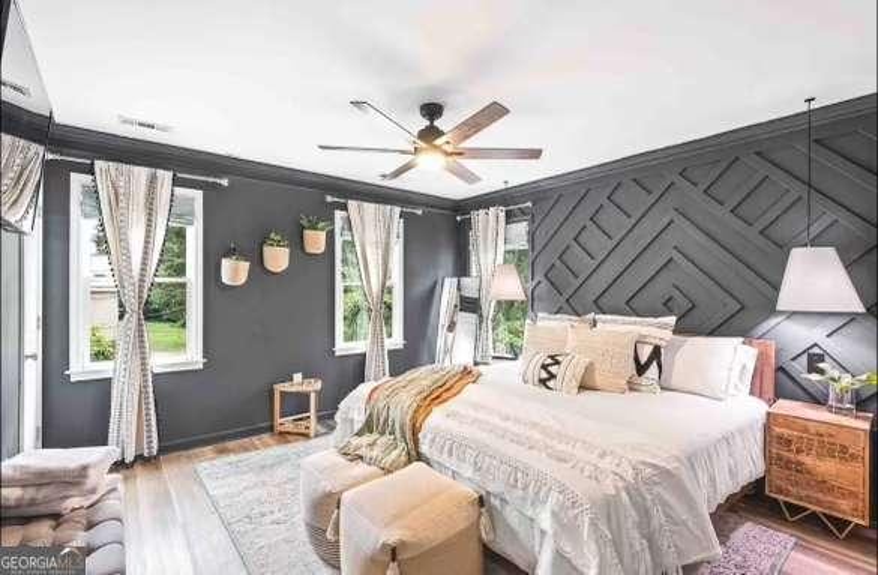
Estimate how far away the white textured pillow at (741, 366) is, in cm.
263.1
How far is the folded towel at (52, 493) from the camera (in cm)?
99.8
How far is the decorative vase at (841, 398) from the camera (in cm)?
227.0
